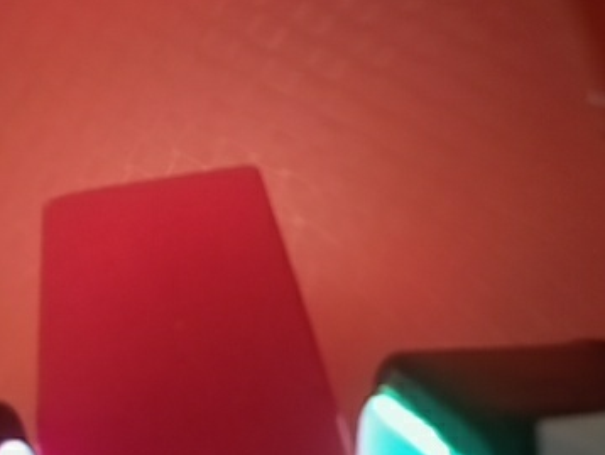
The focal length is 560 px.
**Taking 200 mm as the threshold, is the surface at (117, 16) beyond it from the camera?**
no

**Camera-to-surface at (536, 14) range? Roughly is fine.**
Approximately 143 mm.

**Need depth of the surface at (5, 207) from the camera. Roughly is fine.**
The depth is 124 mm.

**How far is it from the surface at (536, 14) over to the surface at (5, 207)? Roughly is fine.**
About 136 mm apart.

**Tell me the distance from the viewpoint to the surface at (142, 110). Roughly is fine.**
It's 130 mm away.

**Tell me the distance from the viewpoint to the surface at (4, 32). Roughly is fine.**
The camera is 127 mm from the surface at (4, 32).

